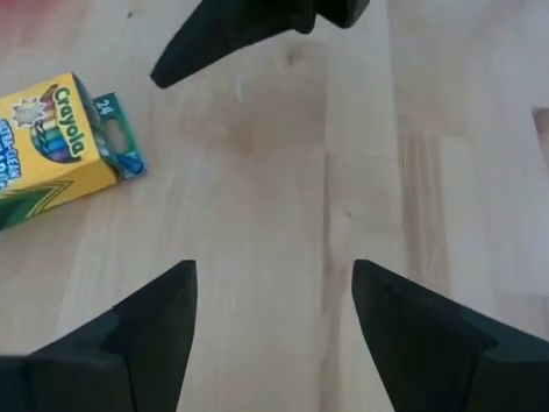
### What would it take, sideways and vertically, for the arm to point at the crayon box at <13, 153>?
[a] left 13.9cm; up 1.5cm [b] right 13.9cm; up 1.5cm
a

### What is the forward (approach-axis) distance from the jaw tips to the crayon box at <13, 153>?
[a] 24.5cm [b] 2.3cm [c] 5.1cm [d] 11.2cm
d

